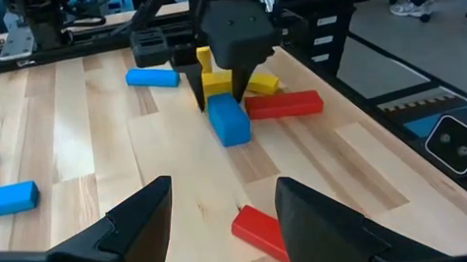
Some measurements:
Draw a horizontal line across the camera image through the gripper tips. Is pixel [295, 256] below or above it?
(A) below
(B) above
(A)
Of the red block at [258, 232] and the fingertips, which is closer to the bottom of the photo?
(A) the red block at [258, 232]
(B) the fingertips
(A)
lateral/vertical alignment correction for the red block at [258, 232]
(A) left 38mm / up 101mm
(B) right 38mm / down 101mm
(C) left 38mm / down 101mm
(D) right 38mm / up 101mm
(B)
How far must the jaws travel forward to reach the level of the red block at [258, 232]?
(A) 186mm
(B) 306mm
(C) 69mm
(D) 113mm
(D)
